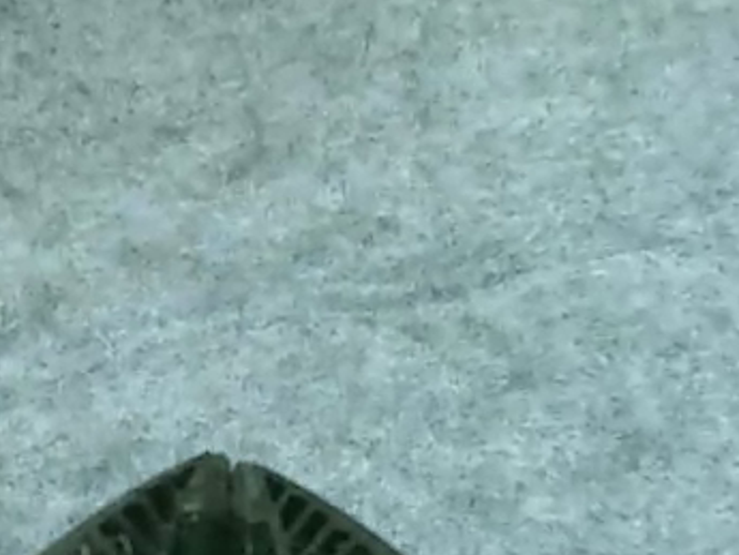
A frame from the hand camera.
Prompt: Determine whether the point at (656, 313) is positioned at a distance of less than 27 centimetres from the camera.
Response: yes

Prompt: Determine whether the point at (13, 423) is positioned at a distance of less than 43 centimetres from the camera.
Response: yes

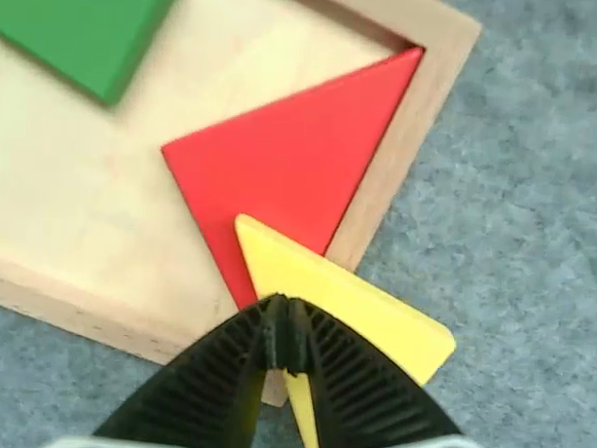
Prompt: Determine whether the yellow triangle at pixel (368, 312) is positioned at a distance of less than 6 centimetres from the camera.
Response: no

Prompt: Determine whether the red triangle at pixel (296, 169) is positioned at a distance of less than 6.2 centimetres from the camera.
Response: no

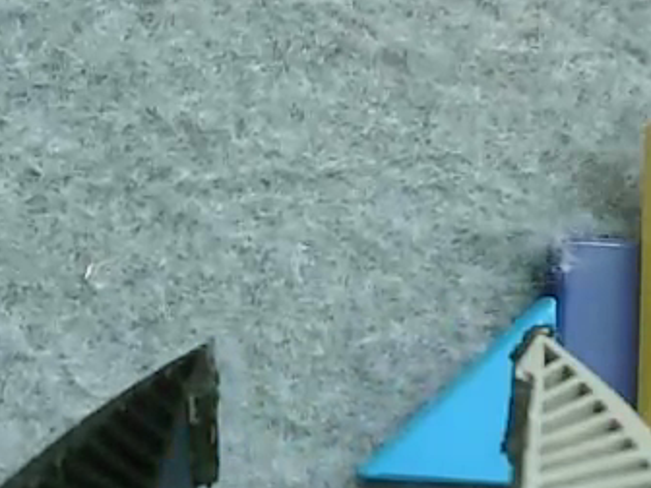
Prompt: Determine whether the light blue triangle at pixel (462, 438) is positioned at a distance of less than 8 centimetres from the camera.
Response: no

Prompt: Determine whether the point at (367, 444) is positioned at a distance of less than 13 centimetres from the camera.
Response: no

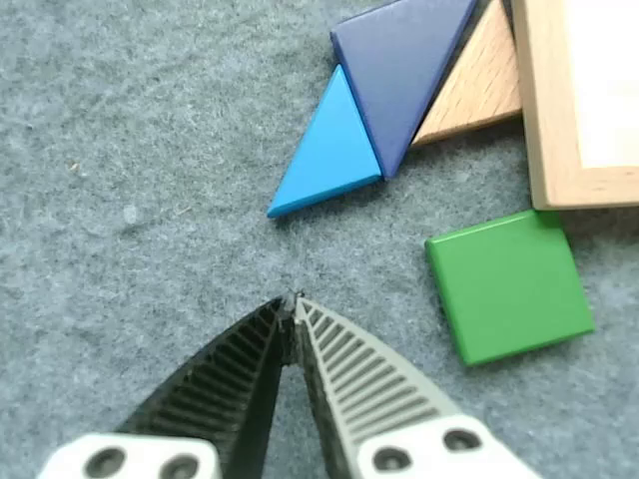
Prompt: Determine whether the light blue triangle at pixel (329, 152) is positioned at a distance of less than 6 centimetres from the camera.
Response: no

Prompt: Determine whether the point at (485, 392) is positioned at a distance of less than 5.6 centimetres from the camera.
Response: no

